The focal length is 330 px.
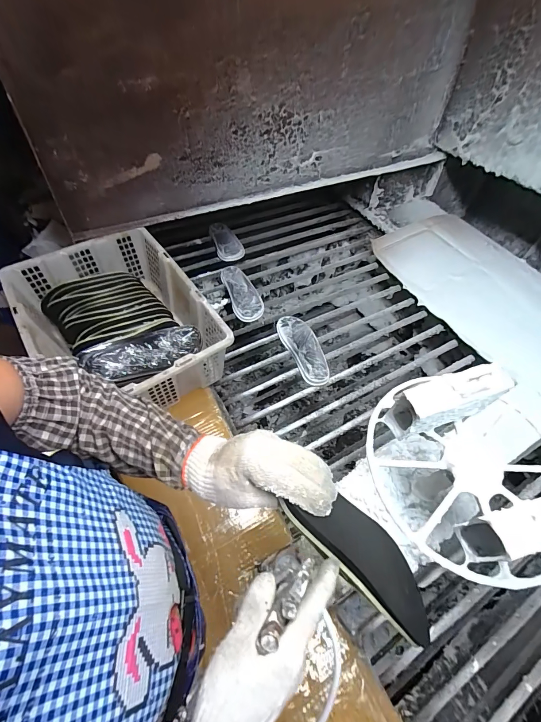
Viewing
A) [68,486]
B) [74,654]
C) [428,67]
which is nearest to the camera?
[74,654]

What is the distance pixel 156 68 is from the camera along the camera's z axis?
67.5 centimetres

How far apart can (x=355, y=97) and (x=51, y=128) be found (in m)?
0.79

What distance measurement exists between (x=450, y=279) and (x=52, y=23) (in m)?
1.12

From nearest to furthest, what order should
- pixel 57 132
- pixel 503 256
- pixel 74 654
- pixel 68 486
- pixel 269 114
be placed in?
pixel 74 654 < pixel 68 486 < pixel 57 132 < pixel 269 114 < pixel 503 256

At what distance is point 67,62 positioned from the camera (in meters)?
0.62

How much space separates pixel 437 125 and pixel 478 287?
24.70 inches

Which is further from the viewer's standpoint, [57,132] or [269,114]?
[269,114]

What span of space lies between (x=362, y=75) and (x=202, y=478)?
1.13 m

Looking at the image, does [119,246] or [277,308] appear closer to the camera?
[119,246]

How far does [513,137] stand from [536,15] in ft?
0.90

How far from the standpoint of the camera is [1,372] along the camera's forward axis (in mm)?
325

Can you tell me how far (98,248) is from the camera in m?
0.85

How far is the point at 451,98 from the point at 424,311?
0.74m

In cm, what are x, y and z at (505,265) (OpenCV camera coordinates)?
(79.7, -32.4, 112.2)

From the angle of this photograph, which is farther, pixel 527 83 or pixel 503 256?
pixel 503 256

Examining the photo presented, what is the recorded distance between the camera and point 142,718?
265 mm

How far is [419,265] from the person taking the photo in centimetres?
110.9

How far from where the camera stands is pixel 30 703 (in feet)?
0.64

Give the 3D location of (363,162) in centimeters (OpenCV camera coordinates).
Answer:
(31.6, -67.6, 112.5)

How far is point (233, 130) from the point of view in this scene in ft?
2.77

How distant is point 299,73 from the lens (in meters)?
0.84

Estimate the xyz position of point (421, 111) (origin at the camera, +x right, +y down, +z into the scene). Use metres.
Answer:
(0.517, -0.853, 1.130)
